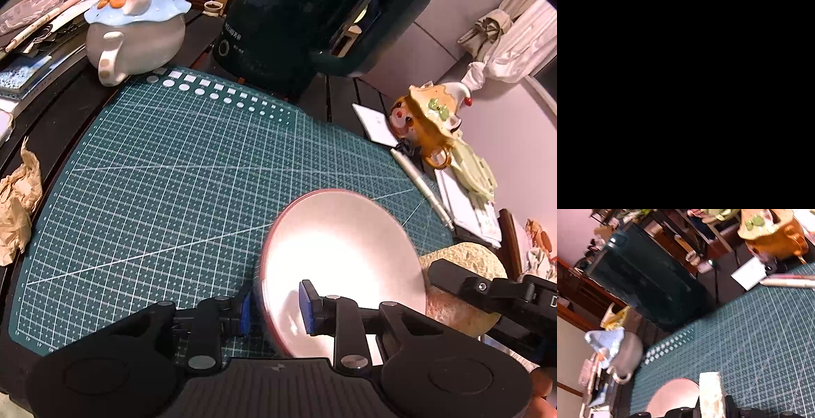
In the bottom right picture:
Question: What's the depth to the sponge seen at column 712, row 409?
1) 1.7 inches
2) 3.5 inches
Answer: 2) 3.5 inches

Question: What's the depth to the point at column 799, row 354?
1) 7.5 inches
2) 13.1 inches
3) 4.2 inches
Answer: 1) 7.5 inches

Question: What's the depth to the point at column 608, row 232?
1) 45.4 inches
2) 77.2 inches
Answer: 2) 77.2 inches

Question: What's the depth to the point at column 703, row 303?
1) 11.1 inches
2) 16.0 inches
Answer: 2) 16.0 inches

Question: What's the depth to the point at column 579, row 324?
1) 134.8 inches
2) 244.3 inches
3) 74.4 inches
4) 442.7 inches
Answer: 3) 74.4 inches

Question: What's the depth to the point at column 746, row 294?
1) 6.9 inches
2) 12.6 inches
Answer: 2) 12.6 inches

